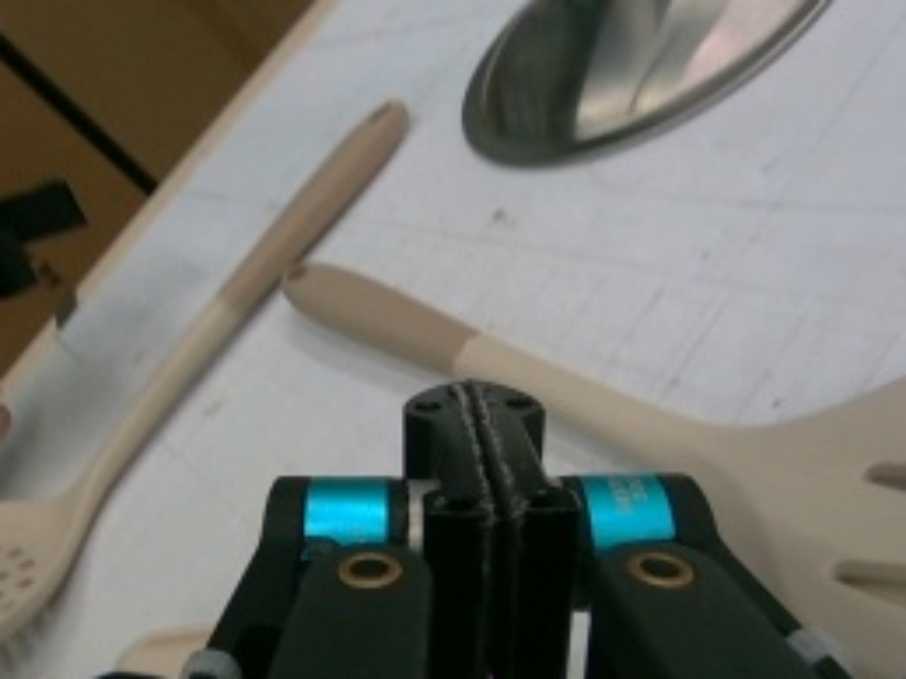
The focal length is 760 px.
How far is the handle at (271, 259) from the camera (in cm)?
32.8
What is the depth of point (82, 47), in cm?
170.8
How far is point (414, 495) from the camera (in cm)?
8.6
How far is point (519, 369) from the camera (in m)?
0.20
